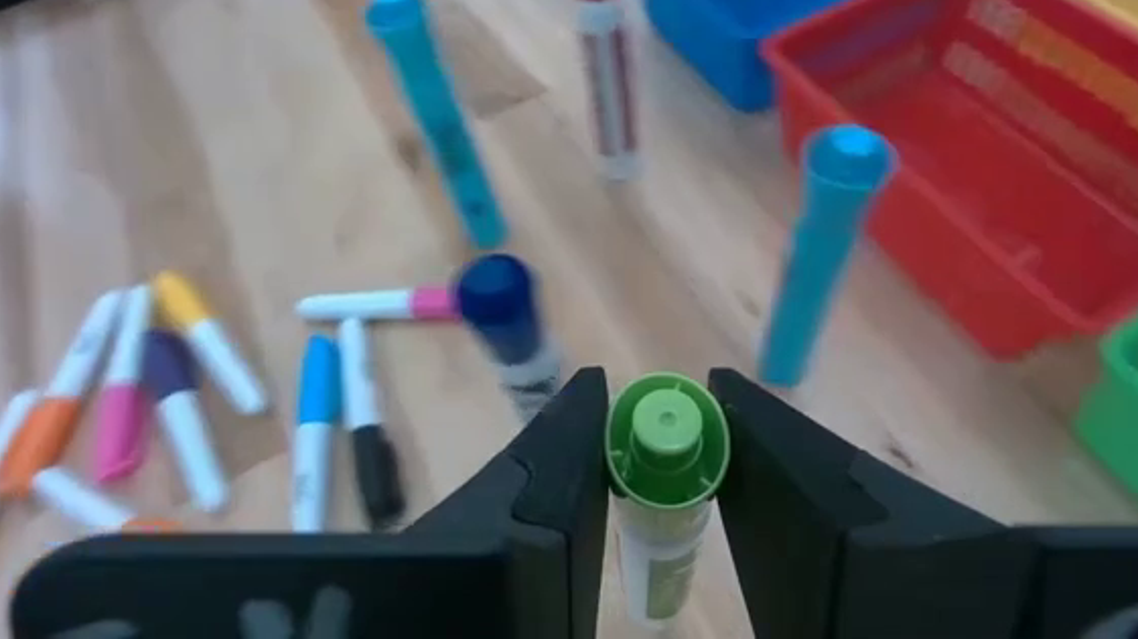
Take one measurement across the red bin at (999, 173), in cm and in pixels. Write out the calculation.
Physical size ≈ 11.8 cm
Edge pixels: (886, 251), (1127, 21)
Apparent size = √((1127 - 886)² + (251 - 21)²) = 333 px
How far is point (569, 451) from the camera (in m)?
0.075
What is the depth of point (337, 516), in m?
0.233
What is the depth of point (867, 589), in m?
0.056
